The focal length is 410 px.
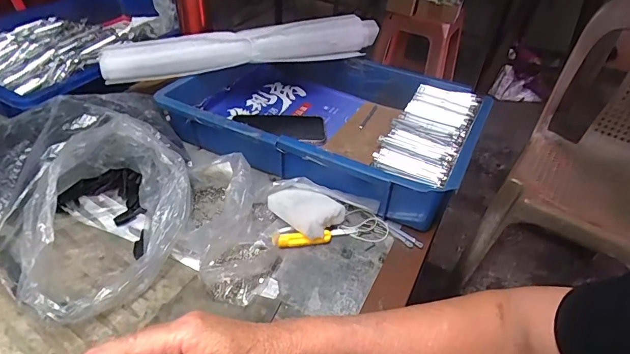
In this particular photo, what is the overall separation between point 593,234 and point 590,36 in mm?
418

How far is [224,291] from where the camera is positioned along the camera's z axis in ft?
1.376

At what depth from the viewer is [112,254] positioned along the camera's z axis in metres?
0.454

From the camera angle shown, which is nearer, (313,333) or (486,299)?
(313,333)

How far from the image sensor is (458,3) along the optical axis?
4.685 ft

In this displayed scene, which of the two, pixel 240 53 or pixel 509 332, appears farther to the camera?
pixel 240 53

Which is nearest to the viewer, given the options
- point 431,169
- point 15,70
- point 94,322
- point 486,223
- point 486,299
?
point 486,299

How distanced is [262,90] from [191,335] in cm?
53.9

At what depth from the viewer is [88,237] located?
1.537 feet

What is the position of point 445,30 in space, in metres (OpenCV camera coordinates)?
(0.460, -0.517, 1.441)

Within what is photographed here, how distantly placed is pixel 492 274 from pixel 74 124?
1.133 metres

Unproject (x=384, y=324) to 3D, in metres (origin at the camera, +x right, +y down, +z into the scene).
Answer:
(0.053, 0.111, 0.308)

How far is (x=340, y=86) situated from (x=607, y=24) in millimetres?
587

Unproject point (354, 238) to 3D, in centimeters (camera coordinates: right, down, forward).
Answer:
(4.8, 7.3, 48.9)

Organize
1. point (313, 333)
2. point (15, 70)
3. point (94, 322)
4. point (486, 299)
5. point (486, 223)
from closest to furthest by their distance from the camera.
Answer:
point (313, 333), point (486, 299), point (94, 322), point (15, 70), point (486, 223)

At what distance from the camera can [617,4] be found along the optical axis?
787 millimetres

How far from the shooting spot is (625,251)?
80.6 centimetres

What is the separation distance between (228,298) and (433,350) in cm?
20.9

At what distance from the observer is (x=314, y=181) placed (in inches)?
20.52

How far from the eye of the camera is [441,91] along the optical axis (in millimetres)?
621

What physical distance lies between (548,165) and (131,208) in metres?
0.918

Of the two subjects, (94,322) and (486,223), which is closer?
(94,322)

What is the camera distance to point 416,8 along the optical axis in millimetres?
1504
